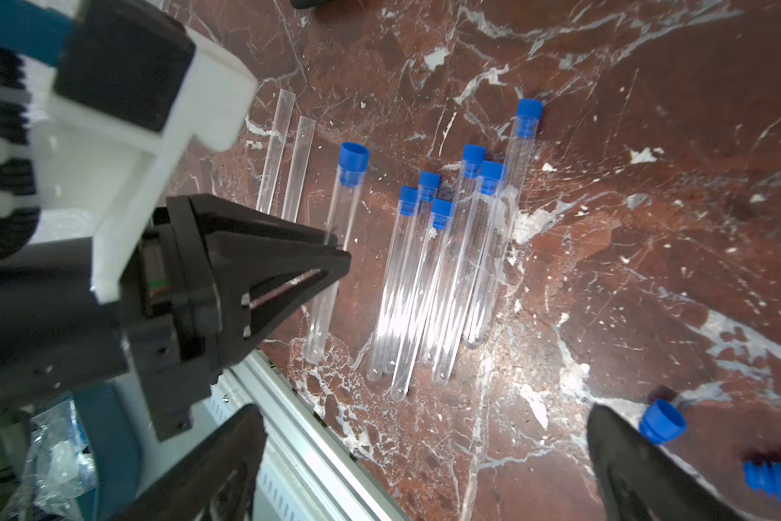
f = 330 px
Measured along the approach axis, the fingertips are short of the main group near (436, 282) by 147 mm.
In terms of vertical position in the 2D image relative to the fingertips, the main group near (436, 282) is further up.
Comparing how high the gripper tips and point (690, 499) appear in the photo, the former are higher.
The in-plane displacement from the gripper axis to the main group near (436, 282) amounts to 9 mm right and 57 mm down.
